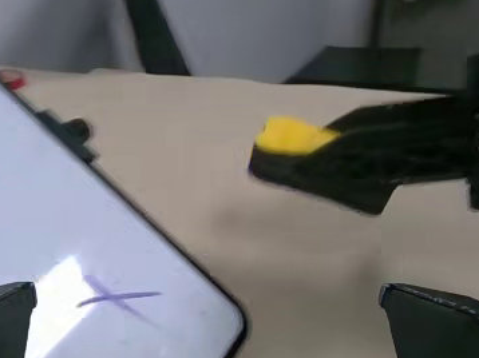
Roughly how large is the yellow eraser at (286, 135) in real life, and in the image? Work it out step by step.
True span ≈ 3.5 cm
Edges: (258, 135), (339, 135)
Span in pixels = 339 − 258 = 81 px
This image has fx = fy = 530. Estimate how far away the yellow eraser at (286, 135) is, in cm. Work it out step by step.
Depth = focal length × true span ÷ span in pixels = 530 × 3.5 ÷ 81 = 22.9 cm
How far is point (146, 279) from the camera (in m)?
0.23
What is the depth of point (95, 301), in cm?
20.7
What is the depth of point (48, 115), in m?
0.25
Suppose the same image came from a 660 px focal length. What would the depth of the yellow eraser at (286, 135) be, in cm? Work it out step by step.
Depth = focal length × true span ÷ span in pixels = 660 × 3.5 ÷ 81 = 28.5 cm
